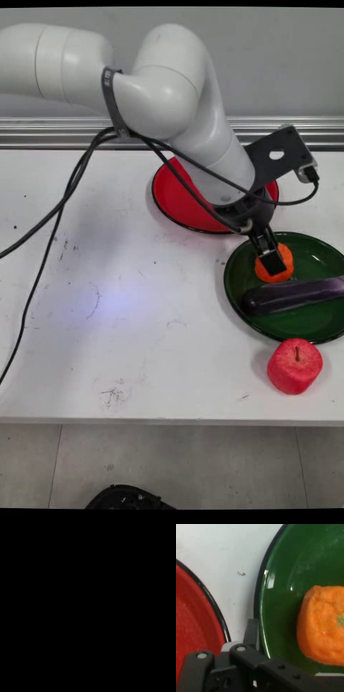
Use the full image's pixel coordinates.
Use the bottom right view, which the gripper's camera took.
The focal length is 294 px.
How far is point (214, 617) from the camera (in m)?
0.223
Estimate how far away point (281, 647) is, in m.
0.236
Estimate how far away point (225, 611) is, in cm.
26.2
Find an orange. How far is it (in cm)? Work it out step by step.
Pixel: (335, 623)
Edges: (331, 664), (339, 586)
Apparent size = sqrt((339 - 331)**2 + (664 - 586)**2) = 78 px
True size ~ 5.6 cm
Depth = focal length * true size / apparent size = 294 * 5.6 / 78 = 21.1 cm
